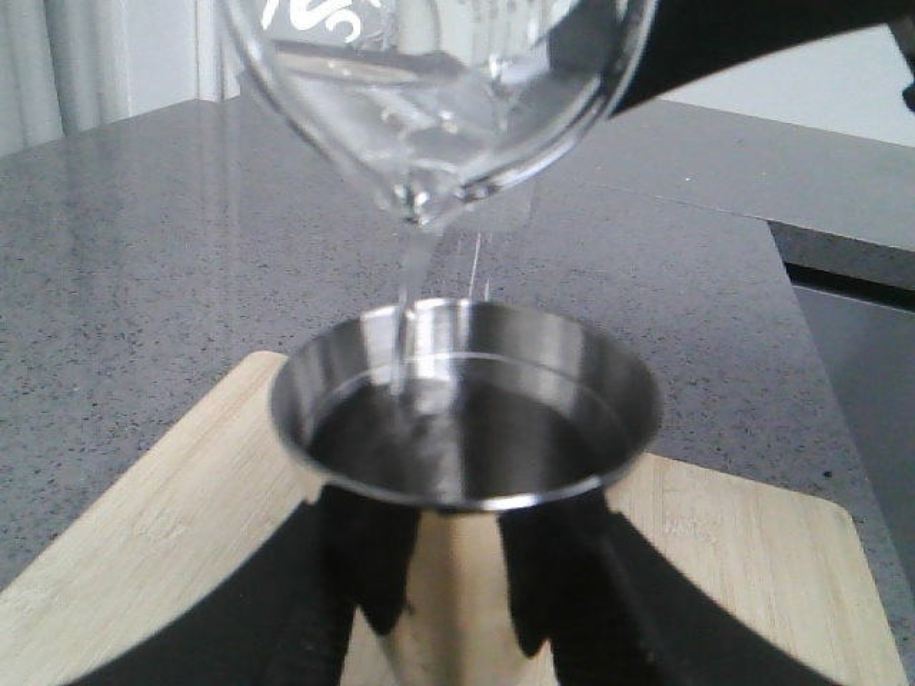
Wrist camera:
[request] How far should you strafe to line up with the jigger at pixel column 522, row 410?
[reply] 0.4 inches to the right
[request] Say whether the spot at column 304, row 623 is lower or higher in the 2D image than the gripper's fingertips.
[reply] lower
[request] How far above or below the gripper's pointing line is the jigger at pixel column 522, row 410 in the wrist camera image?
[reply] 0.8 inches up
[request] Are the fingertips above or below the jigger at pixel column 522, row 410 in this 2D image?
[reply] below
